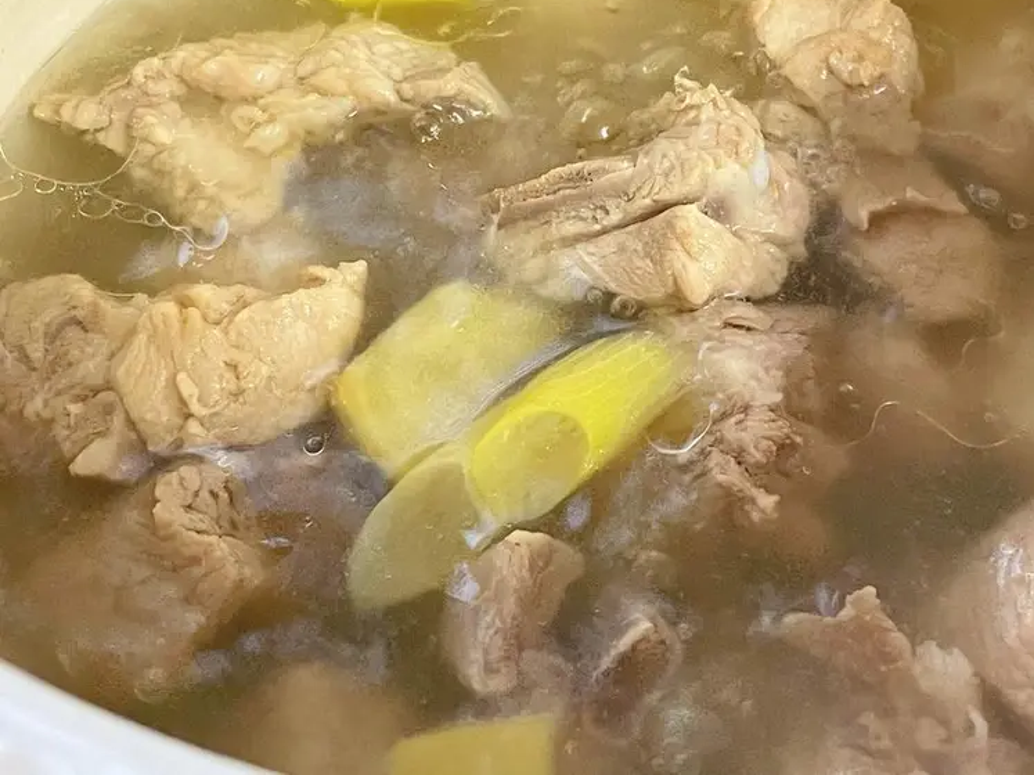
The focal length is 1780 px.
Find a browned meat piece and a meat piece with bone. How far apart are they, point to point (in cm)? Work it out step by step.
Browned meat piece: pixel (259, 112), depth ≈ 27.8 cm
Meat piece with bone: pixel (660, 215), depth ≈ 26.2 cm
Difference in the image plane ≈ 6.5 cm
Depth difference = 27.8 − 26.2 = 1.6 cm
Straight-line distance = √(difference in the image plane² + depth difference²) = √(6.5² + 1.6²) = 6.7 cm
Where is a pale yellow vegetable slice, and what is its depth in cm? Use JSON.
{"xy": [440, 368], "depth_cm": 25.2}
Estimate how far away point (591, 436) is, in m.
0.247
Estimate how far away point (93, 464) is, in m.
0.242
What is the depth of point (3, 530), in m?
0.242
